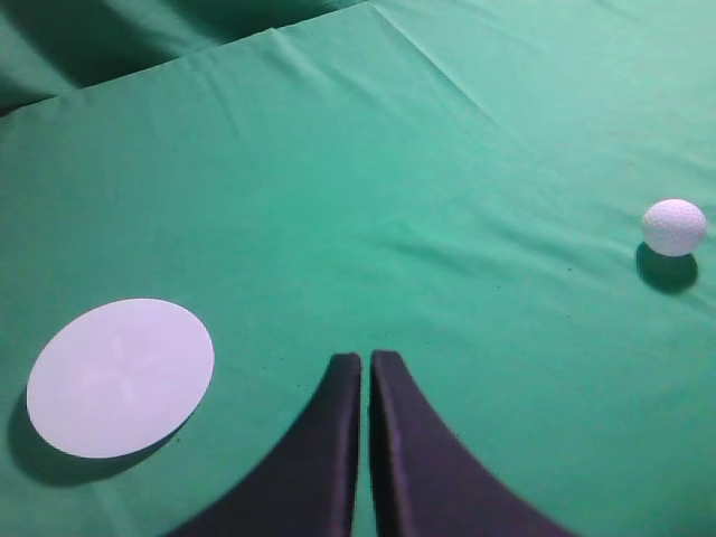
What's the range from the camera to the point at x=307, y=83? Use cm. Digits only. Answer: 60.1
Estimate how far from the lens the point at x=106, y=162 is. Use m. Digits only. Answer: 0.545
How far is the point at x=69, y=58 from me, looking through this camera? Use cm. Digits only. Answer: 64.7
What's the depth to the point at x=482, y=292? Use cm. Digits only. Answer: 39.4
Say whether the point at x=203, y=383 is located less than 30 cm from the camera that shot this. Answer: No
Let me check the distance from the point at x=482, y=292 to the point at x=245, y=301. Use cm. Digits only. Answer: 17.5
